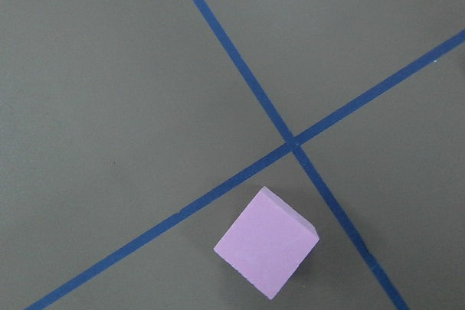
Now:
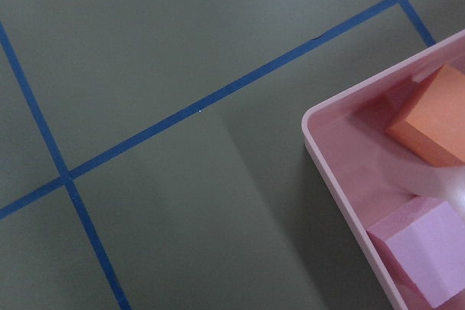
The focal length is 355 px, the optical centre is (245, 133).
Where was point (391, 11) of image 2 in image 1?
out of view
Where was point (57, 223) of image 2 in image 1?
[290, 193]
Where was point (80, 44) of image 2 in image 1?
out of view
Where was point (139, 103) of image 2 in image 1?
[366, 57]
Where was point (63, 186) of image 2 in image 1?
[292, 153]
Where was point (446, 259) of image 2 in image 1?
out of view
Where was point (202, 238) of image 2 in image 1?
[458, 196]
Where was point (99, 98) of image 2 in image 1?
[319, 55]
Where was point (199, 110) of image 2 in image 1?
[436, 59]
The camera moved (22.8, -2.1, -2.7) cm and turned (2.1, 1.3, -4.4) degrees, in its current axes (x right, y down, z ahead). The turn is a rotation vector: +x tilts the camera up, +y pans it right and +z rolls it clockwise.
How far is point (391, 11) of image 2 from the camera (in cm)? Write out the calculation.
Match in image 1: out of view, so can't triangulate
Depth ≈ 37.2 cm
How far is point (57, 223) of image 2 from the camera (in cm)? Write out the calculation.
Match in image 1: (290, 193)
Lens distortion: small
With the camera's turn undone = (290, 193) rotated by (-2.1, -1.3, 4.4) degrees = (277, 209)
Shift in x = 277 - 57 = 220 px
Pixels from centre = 277 - 245 = 32 px
Depth = (focal length × move right - pixels from centre × move ahead) / shift = (355 × 22.8 - 32 × (-2.7)) / 220 = (8094 - (-86.4)) / 220 = 8180.4 / 220 = 37.2 cm
